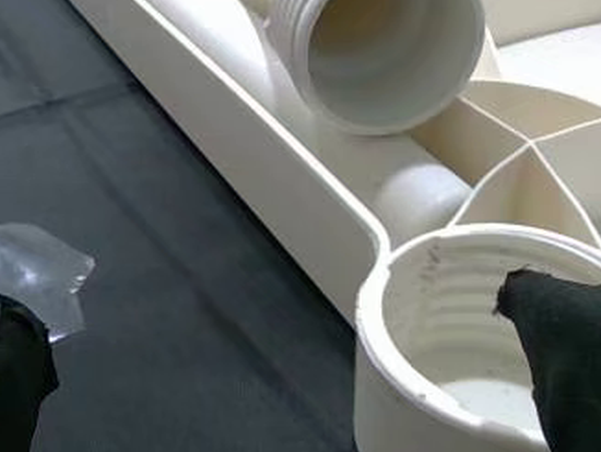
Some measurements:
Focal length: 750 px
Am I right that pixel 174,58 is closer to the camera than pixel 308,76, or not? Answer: no
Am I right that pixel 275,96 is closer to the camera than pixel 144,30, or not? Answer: yes
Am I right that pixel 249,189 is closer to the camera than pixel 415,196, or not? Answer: no
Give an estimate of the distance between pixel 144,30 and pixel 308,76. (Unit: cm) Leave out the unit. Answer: 11.1
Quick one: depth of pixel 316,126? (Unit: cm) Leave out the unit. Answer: 20.8
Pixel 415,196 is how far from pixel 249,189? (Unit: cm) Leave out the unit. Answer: 5.6
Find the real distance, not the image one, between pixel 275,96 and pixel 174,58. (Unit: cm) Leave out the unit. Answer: 5.5
